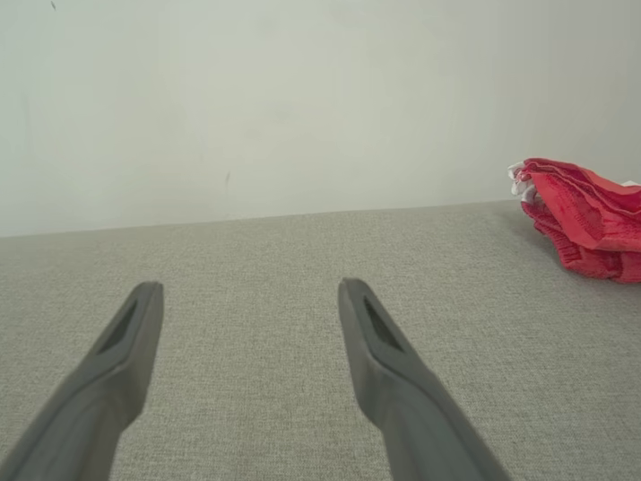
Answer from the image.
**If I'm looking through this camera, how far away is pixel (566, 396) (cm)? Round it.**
24 cm

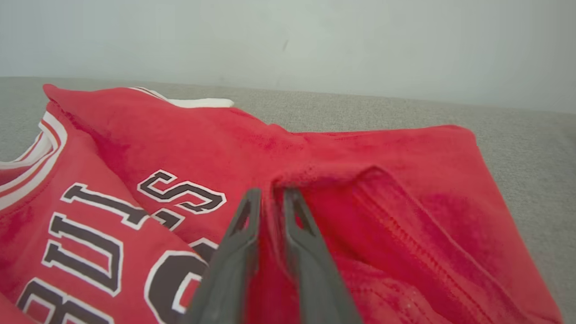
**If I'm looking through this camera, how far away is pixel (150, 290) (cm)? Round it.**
11 cm

